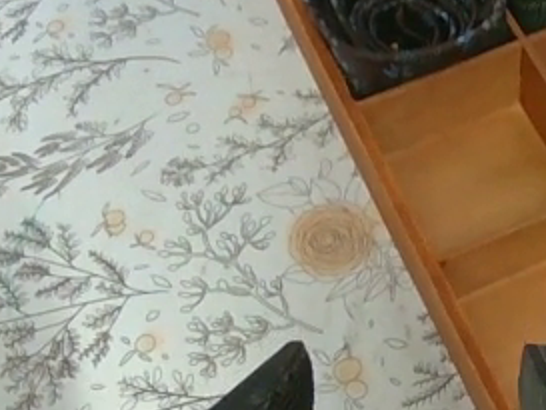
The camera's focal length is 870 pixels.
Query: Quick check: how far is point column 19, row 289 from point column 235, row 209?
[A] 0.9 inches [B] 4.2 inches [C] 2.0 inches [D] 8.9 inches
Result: B
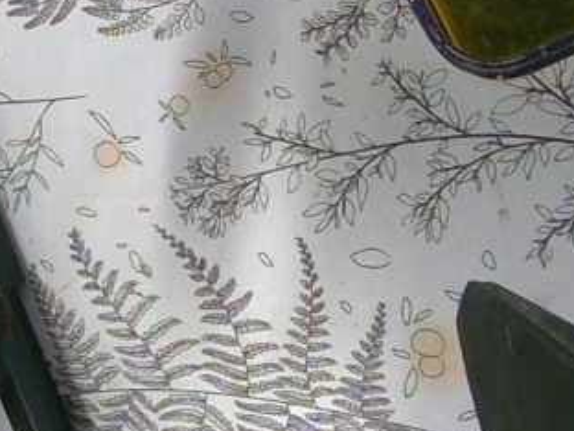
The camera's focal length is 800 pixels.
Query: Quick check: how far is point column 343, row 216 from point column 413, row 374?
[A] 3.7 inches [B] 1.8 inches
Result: B
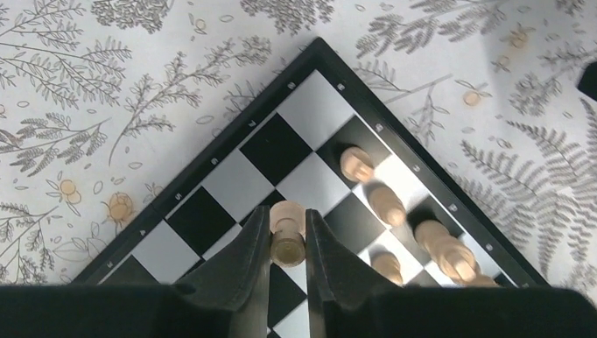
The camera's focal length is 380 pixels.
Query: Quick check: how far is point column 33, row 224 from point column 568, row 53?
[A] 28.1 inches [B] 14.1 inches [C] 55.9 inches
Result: B
